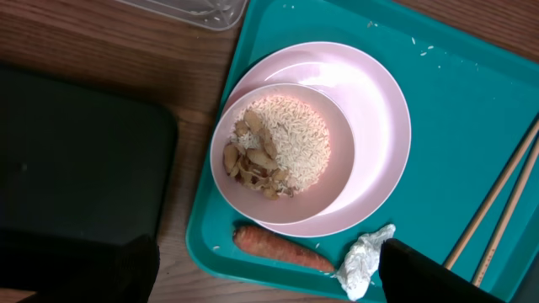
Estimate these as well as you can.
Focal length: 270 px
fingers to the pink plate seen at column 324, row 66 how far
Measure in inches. 7.9
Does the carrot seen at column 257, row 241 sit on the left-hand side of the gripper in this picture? Yes
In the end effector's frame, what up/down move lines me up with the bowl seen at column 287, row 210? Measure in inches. down: 3.4
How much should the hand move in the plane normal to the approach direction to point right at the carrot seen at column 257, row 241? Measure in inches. left: 0.5; down: 4.8
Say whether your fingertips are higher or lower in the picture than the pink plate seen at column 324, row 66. Lower
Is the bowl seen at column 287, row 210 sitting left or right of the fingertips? right
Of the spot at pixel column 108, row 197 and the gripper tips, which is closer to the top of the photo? The spot at pixel column 108, row 197
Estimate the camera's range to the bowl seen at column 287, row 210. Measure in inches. 9.9
